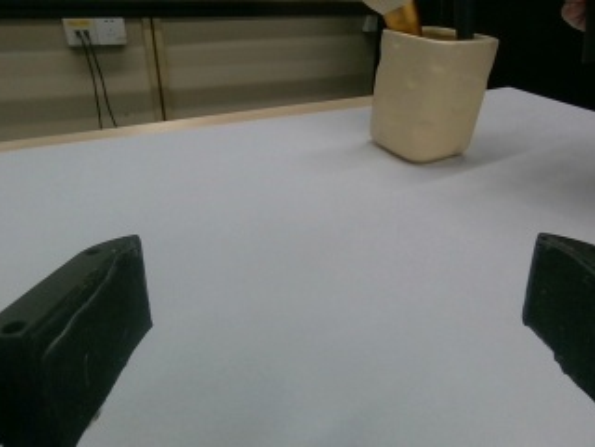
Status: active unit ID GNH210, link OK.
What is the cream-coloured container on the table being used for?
Holding utensils or tools

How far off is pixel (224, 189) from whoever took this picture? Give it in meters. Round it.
0.32 meters

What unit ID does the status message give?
GNH210

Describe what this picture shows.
A pale table top with a cream container holding a few items near the back, a wall outlet with cords behind it, and two dark gripper fingers at the sides.

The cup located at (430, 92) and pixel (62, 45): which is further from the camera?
Pixel (62, 45)

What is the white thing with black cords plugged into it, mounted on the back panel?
A power outlet

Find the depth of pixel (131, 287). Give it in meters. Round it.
0.08 meters

